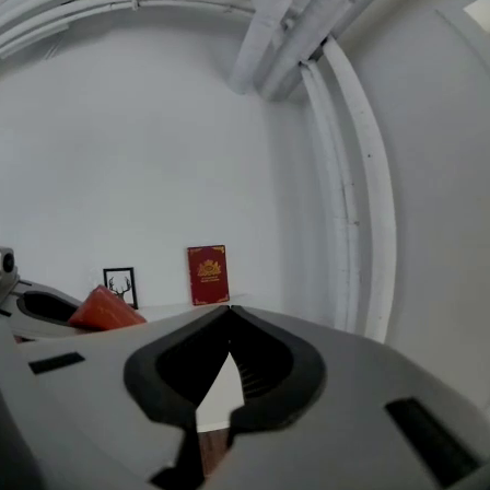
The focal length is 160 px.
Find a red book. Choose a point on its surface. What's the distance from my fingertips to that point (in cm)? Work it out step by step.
Where the fingertips would meet: at (225, 304), depth ≈ 10.7 cm
Red book: at (206, 263), depth ≈ 74.9 cm
Ahead = object depth - fingertip depth = 74.9 - 10.7 = 64.2 cm
Right of the fingertips ≈ -12.9 cm
Down from the fingertips ≈ 11.5 cm
Straight-line distance = sqrt(ahead^2 + right^2 + down^2) = sqrt(64.2^2 + (-12.9)^2 + 11.5^2) = 66.5 cm
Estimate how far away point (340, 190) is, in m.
0.624
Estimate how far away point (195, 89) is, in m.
0.834
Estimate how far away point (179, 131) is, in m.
0.799
